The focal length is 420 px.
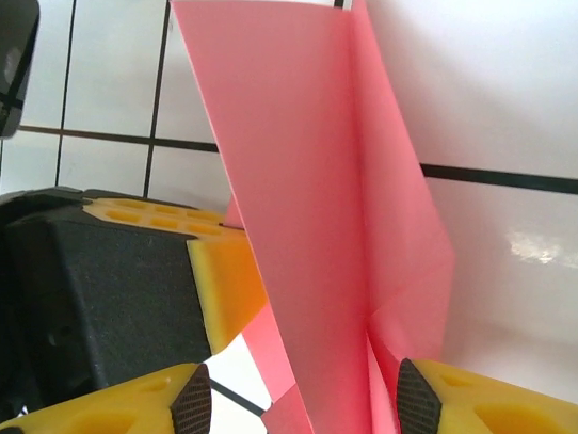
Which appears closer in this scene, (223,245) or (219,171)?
(223,245)

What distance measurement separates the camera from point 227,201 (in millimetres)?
178

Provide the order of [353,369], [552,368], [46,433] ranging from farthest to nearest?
1. [353,369]
2. [552,368]
3. [46,433]

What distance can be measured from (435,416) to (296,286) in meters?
0.050

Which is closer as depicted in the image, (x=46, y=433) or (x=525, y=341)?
(x=46, y=433)

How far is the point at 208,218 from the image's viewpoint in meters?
0.146

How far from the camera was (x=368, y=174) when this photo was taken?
13.6 centimetres

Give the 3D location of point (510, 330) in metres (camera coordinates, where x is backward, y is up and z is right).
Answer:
(-0.111, -0.030, 0.059)

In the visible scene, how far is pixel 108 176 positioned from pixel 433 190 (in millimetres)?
182

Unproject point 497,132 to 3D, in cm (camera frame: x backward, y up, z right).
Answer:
(-11.4, 2.3, 5.7)

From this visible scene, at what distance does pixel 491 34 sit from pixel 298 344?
100 millimetres

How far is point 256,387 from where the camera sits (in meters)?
0.165

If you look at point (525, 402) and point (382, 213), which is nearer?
point (525, 402)

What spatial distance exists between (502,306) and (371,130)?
0.065 m

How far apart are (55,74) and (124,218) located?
0.681ft

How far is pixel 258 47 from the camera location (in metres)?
0.107

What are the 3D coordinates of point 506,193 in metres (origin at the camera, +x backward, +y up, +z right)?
(-0.113, 0.006, 0.059)

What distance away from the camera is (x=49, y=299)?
11.2cm

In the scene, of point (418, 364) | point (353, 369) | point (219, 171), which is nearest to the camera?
point (418, 364)

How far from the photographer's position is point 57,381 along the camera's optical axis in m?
0.116

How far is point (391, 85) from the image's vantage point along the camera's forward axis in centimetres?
13.4

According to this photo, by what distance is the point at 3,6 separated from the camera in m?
0.110

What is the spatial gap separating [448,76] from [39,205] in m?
0.128
